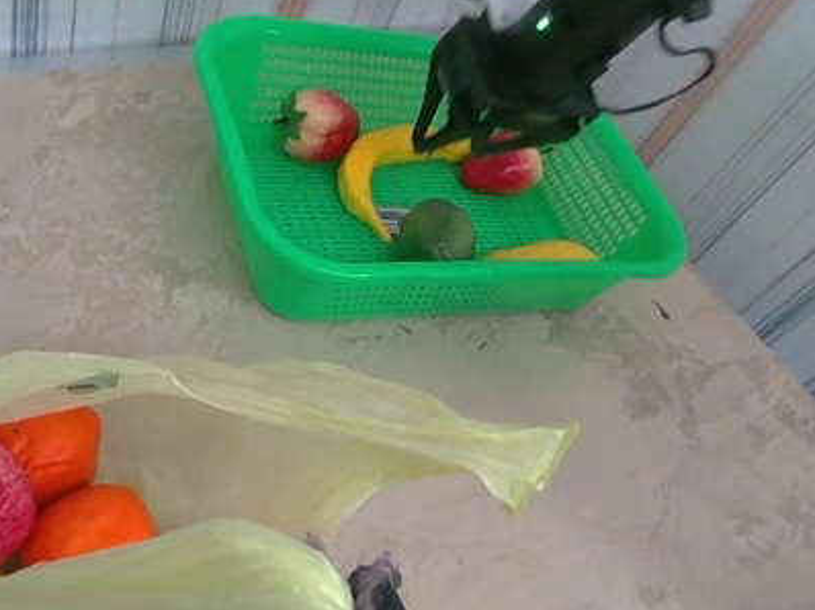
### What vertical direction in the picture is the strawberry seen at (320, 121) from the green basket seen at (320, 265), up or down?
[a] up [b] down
a

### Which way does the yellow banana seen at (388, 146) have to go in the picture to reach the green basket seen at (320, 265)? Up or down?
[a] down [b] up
a

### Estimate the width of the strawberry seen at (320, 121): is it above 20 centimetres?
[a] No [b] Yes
a

